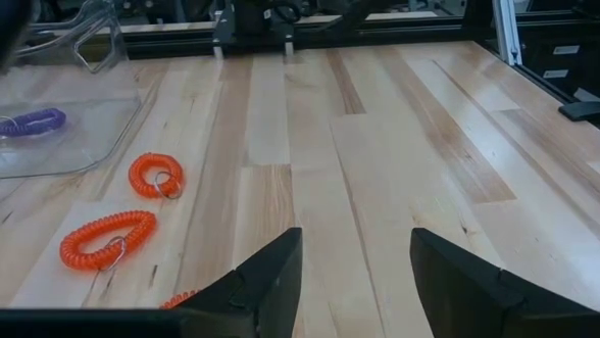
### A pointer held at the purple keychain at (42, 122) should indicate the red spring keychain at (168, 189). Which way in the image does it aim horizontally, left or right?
right

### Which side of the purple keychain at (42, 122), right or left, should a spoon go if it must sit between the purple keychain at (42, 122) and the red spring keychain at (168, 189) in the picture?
right

